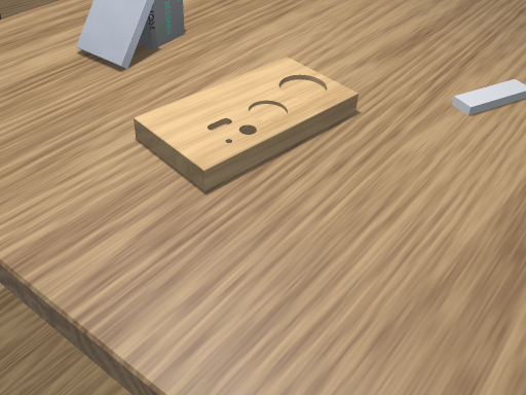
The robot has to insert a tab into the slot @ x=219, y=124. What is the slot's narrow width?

1.0 cm

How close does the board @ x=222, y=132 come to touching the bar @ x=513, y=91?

9.7 cm

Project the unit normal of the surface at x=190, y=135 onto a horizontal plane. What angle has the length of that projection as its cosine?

90 degrees

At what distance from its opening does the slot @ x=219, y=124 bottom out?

0.6 cm

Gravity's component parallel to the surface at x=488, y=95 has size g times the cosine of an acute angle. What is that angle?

89 degrees

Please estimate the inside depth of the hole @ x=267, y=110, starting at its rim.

0.3 cm

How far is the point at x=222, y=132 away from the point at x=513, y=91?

29.4 cm

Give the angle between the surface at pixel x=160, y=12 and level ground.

90 degrees

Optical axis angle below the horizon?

40 degrees

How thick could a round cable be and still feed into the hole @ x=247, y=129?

1.4 cm

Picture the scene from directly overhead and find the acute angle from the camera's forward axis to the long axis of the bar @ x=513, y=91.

59 degrees

